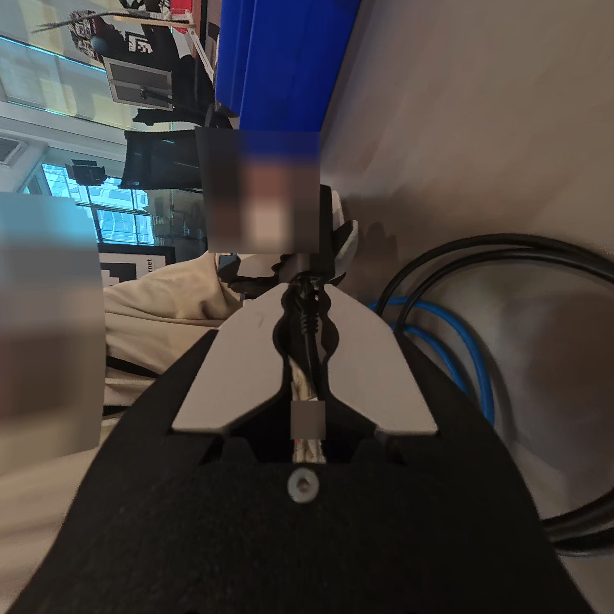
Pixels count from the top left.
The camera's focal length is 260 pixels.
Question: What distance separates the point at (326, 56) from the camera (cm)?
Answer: 27.4 cm.

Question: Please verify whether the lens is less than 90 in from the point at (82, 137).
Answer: No.

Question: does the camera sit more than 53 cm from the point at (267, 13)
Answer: No.

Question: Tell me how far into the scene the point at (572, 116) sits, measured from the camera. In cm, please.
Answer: 12.4 cm.

